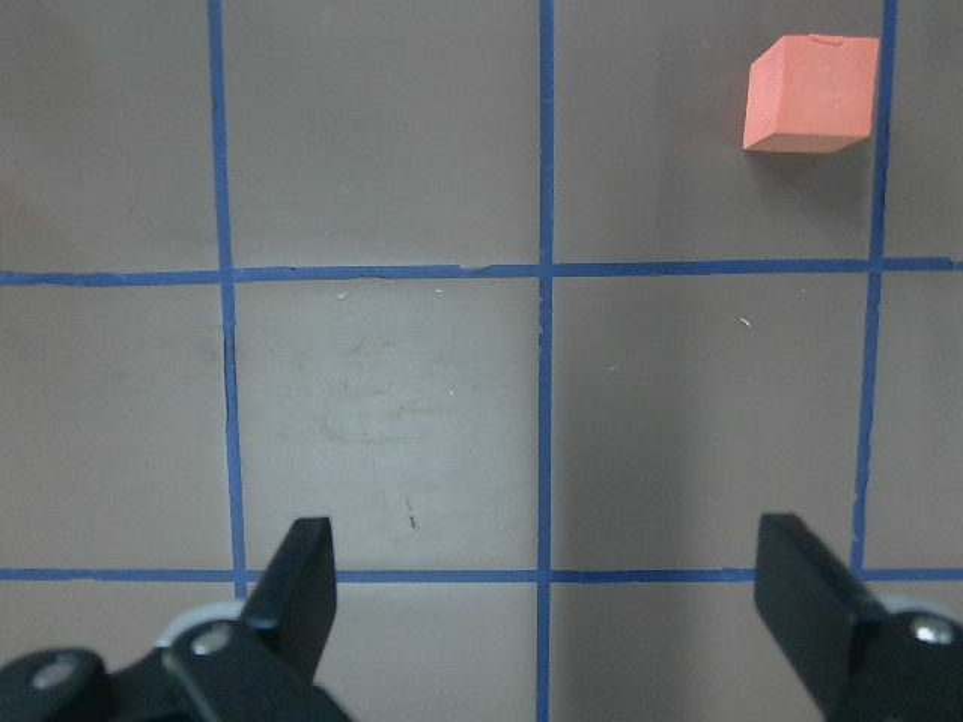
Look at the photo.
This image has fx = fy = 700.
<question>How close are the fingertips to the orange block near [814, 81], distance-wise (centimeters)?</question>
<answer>39.9 centimeters.</answer>
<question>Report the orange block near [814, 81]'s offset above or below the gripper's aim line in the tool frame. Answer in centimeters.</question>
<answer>Up: 15.0 centimeters.</answer>
